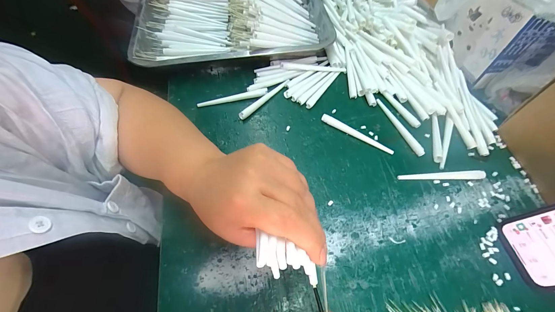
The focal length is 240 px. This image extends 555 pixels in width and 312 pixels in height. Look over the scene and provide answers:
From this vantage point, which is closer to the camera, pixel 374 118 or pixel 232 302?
pixel 232 302

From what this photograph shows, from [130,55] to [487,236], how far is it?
0.549 meters

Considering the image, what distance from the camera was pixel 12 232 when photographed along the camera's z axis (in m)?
0.163

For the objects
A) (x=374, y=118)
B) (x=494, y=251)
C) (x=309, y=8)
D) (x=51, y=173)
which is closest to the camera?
(x=51, y=173)

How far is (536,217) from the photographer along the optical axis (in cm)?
26.1

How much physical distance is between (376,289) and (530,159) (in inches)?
11.24

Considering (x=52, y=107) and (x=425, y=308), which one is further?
(x=425, y=308)

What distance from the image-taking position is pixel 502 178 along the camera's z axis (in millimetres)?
330

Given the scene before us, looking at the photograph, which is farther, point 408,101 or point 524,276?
point 408,101

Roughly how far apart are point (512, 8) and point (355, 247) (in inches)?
14.64

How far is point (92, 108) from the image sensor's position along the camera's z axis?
0.247 meters

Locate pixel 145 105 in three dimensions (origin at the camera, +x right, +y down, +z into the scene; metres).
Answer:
(-0.159, -0.061, 0.293)

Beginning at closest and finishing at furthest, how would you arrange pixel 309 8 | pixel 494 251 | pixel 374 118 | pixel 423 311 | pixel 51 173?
pixel 51 173, pixel 423 311, pixel 494 251, pixel 374 118, pixel 309 8

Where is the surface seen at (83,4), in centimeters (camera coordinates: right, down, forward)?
(-84.8, -66.4, 106.6)

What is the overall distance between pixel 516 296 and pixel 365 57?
1.240 feet

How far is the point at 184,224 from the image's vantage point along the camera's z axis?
290 mm

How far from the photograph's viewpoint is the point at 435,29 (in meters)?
0.420

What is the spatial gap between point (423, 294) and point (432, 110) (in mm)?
258

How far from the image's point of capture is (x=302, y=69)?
419 mm

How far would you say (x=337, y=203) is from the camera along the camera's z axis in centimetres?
30.7

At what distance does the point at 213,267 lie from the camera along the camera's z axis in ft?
0.879

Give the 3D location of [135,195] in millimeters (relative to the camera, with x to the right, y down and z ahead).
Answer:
(-163, 46, 280)

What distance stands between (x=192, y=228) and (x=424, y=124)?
36.2 cm
